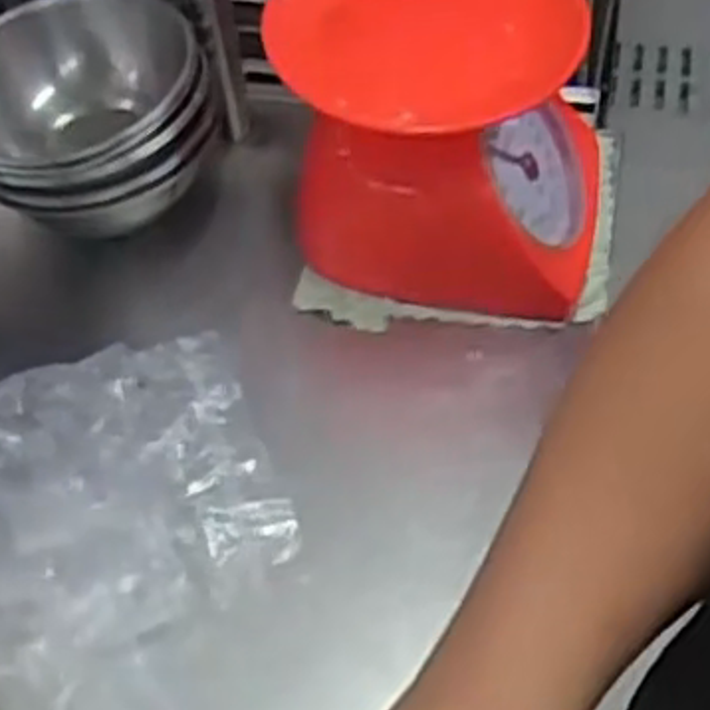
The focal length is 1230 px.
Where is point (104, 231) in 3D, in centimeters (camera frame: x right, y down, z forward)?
(-15.9, -7.9, 78.0)

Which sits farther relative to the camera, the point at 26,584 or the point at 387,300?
the point at 387,300

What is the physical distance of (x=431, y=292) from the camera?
0.724m

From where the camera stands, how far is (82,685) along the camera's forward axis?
0.600m

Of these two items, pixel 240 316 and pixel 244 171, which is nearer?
pixel 240 316

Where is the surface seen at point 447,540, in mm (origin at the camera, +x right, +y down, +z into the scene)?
(48, 97, 646)

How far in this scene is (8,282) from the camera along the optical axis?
2.588 feet

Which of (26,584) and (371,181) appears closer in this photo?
(26,584)

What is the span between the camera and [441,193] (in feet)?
2.315

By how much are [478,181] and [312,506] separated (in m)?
0.209

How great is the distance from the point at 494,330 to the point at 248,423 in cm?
15.4

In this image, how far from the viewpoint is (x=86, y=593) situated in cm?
63.1

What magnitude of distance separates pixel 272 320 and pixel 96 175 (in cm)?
13.5

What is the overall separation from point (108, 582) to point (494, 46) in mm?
345

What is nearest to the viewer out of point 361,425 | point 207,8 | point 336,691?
point 336,691

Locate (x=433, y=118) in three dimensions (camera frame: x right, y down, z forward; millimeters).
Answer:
(40, -120, 615)

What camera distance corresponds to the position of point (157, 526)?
0.642m

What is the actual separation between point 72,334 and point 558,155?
0.337 m

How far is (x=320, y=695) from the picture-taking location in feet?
1.988

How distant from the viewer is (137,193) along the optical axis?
2.382 ft

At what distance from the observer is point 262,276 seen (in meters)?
0.775

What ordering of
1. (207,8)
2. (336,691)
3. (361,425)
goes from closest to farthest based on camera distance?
(336,691) → (361,425) → (207,8)

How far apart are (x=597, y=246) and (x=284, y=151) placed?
21.6 centimetres
